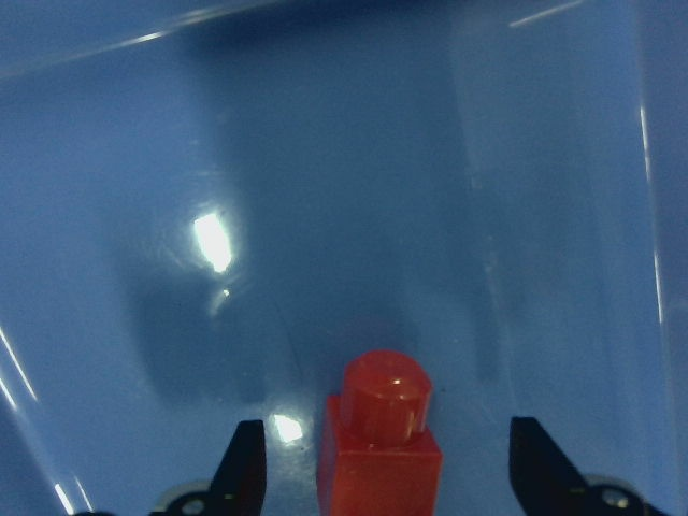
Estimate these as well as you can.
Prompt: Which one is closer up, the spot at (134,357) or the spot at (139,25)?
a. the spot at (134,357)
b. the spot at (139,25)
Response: b

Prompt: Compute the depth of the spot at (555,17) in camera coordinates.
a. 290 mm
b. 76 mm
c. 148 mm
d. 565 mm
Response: c

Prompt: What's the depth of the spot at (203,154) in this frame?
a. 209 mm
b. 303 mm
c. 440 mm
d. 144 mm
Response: d

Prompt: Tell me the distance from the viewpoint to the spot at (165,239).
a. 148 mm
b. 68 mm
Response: a

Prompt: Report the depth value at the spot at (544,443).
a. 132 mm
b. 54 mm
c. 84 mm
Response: a

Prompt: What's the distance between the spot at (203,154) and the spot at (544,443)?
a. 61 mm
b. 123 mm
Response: b

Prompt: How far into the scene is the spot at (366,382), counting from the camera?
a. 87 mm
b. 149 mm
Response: b

